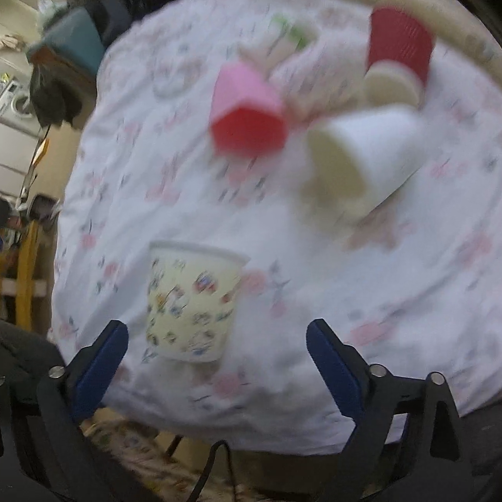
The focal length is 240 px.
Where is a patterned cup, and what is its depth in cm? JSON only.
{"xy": [193, 301], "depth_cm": 13.4}
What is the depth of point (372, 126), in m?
0.10
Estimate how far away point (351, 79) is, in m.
0.13
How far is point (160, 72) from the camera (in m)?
0.29
